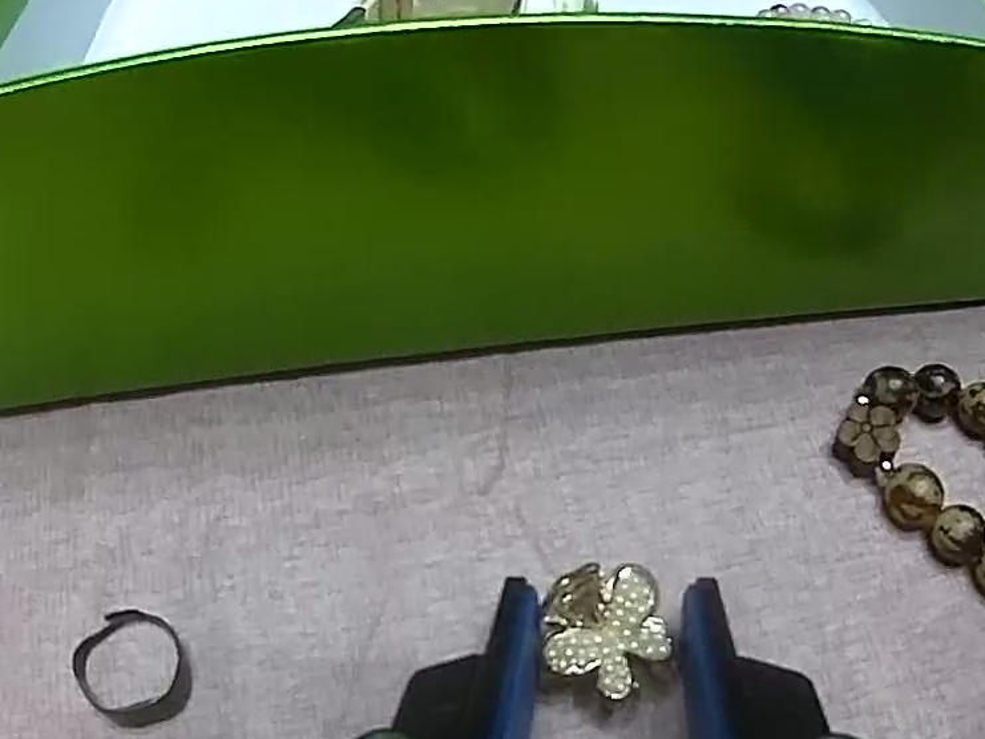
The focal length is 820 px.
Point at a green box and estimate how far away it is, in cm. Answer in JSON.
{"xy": [100, 160], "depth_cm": 9.5}
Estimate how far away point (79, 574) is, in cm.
12.0
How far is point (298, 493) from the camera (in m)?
0.14
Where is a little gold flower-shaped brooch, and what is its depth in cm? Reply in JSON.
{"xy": [602, 621], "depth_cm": 12.4}
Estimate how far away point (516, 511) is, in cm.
14.0
